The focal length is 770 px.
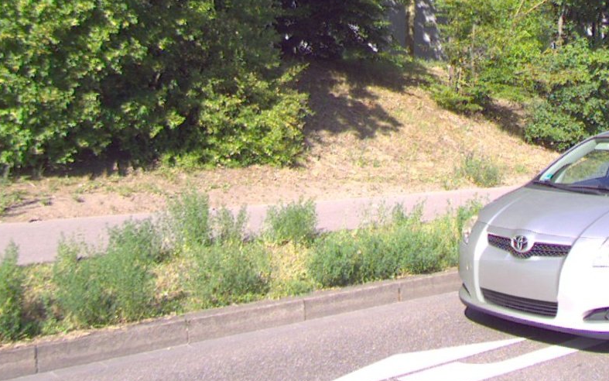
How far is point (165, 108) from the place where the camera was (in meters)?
10.9

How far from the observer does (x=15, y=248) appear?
24.0ft

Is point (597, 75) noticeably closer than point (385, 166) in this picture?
No

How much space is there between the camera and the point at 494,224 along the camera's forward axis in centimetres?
563

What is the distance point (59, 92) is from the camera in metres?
9.48

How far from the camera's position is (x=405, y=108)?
640 inches

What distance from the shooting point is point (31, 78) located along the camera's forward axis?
9475 millimetres

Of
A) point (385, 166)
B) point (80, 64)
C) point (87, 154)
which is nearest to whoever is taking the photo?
point (80, 64)

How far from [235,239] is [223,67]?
493cm

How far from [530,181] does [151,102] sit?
6844mm

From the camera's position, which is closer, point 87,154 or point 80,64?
point 80,64

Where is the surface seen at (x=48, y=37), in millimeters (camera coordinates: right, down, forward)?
(-3104, -1803, 9493)

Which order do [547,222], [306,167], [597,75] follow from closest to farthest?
[547,222]
[306,167]
[597,75]

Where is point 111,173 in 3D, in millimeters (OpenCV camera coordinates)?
(-2582, -232, 10588)

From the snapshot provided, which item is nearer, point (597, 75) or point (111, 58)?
point (111, 58)

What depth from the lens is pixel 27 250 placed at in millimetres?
7283

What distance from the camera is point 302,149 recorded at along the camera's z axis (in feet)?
43.1

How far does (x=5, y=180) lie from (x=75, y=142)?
3.23ft

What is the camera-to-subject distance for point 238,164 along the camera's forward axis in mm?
11856

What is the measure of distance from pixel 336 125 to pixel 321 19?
3.37 m

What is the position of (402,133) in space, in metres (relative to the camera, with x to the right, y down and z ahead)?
(1.96, -1.08, 15.02)

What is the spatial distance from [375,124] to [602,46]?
584cm

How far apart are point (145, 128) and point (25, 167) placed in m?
1.63
